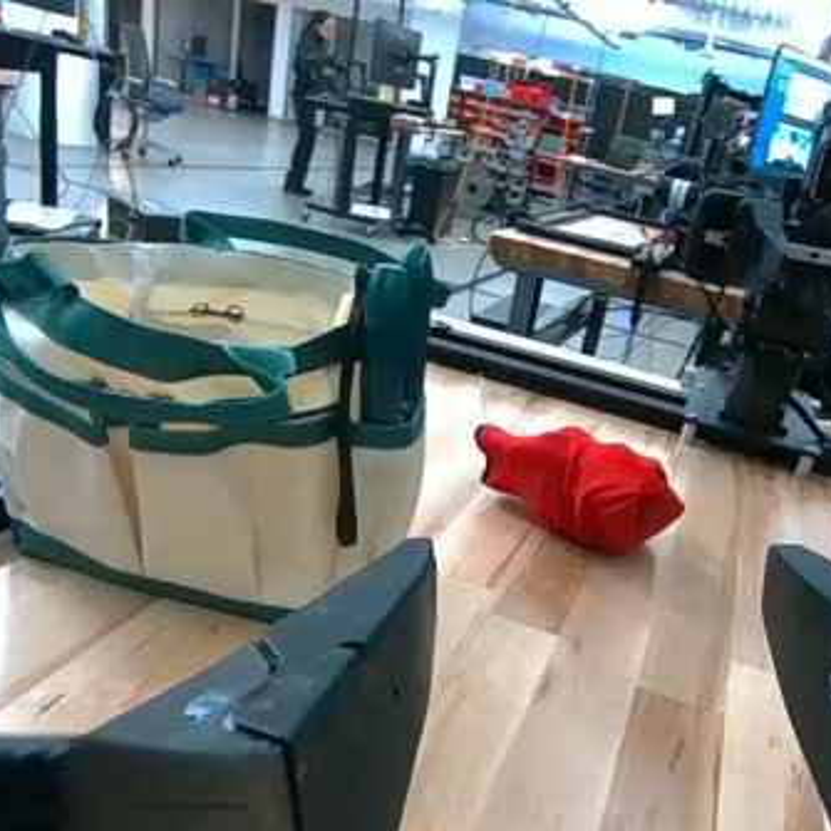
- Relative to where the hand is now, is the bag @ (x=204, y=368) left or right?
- Left.
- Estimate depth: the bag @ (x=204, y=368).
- 30.6 cm.
